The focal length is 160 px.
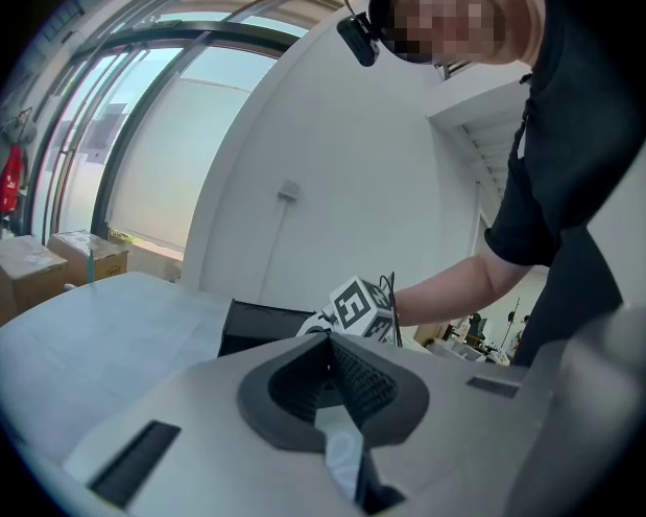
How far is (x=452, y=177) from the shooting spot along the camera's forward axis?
1142mm

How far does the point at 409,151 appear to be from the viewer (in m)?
0.91

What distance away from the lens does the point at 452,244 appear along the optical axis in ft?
4.14

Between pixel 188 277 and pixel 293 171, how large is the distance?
693 mm

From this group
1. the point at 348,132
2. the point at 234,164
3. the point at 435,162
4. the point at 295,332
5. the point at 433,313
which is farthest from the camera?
the point at 435,162

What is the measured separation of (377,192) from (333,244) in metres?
0.42

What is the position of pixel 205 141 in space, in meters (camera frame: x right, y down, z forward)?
(-0.779, -0.772, 0.749)

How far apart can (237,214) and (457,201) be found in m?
1.83

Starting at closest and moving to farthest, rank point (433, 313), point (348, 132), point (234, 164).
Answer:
1. point (433, 313)
2. point (234, 164)
3. point (348, 132)

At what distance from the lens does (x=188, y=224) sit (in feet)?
2.71

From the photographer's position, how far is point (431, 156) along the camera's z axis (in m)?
1.00

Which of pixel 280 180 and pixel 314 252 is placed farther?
pixel 314 252

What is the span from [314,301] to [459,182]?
5.845 feet

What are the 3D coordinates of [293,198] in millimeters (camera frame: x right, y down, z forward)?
(-138, -282, 713)

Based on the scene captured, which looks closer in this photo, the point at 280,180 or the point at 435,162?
the point at 280,180

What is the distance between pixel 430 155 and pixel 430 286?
4.439ft

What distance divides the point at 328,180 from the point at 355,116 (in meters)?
0.47

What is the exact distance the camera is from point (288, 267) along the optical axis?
2.485 feet

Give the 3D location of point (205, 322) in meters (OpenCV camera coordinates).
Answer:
(-0.328, 0.178, 0.363)

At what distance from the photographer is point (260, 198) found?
66.0 cm

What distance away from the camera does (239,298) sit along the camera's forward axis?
69.6 cm

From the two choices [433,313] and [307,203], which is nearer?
[433,313]

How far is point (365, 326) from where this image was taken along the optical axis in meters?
0.18
